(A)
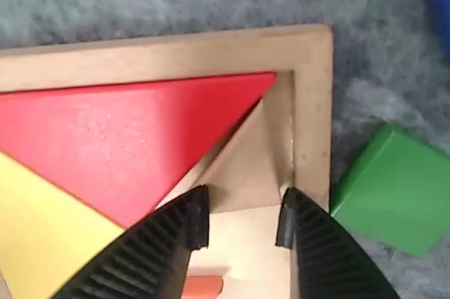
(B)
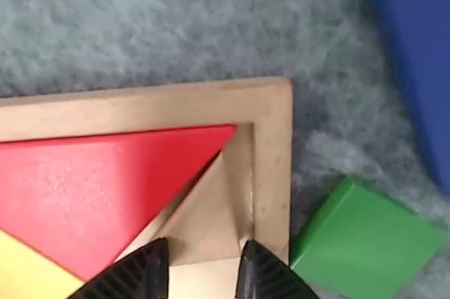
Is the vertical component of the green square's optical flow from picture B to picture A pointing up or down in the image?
up

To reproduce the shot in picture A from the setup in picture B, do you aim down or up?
down

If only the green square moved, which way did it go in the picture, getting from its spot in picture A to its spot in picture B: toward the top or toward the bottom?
toward the bottom

